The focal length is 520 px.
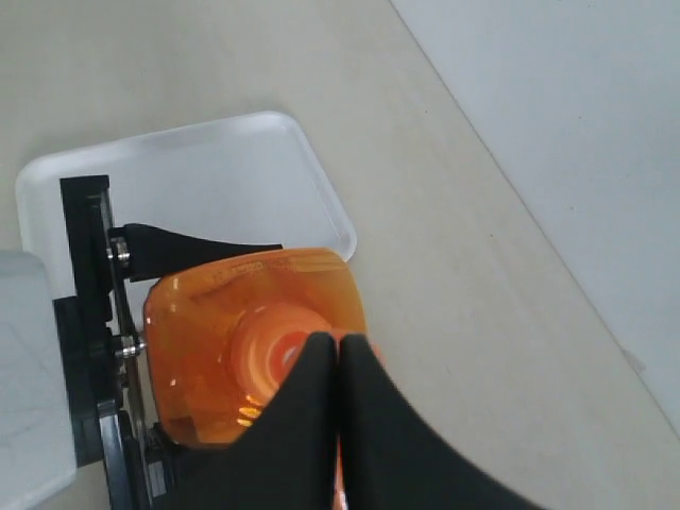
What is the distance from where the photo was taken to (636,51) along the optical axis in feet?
1.27

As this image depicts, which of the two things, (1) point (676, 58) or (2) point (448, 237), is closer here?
(1) point (676, 58)

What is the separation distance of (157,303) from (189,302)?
14mm

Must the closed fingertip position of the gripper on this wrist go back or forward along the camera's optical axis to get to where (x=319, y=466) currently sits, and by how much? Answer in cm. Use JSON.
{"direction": "back", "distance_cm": 5.0}

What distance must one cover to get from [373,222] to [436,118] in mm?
165

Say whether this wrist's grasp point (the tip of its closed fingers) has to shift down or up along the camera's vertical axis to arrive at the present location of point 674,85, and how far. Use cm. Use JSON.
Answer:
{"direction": "up", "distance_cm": 13.4}

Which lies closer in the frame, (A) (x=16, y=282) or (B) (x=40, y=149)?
(A) (x=16, y=282)

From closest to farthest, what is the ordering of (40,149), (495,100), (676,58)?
(676,58) < (40,149) < (495,100)

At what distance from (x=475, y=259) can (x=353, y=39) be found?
0.32 meters

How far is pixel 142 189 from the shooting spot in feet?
1.55

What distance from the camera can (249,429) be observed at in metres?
0.08

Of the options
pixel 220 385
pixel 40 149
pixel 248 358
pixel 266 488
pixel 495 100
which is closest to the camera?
pixel 266 488

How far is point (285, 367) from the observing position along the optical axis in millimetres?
160

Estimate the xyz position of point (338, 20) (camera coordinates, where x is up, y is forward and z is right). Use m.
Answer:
(0.263, 0.653, 0.000)

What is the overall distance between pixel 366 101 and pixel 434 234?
0.18 metres

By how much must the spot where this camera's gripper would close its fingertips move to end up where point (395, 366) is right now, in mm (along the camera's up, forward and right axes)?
(-73, 295, 46)

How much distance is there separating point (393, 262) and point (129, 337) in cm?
29.7

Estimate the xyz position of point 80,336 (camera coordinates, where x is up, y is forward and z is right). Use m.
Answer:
(-0.037, 0.192, -0.094)

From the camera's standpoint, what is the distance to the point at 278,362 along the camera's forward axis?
160 millimetres

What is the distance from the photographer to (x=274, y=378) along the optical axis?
15.9 cm

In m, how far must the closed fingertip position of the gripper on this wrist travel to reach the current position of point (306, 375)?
0.03

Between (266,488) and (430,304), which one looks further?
(430,304)

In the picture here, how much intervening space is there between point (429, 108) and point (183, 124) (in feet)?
0.87

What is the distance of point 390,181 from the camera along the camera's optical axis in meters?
0.52

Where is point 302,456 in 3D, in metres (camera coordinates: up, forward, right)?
(-0.030, 0.071, -0.005)

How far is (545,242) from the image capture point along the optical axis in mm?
505

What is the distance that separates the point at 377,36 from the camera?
0.65m
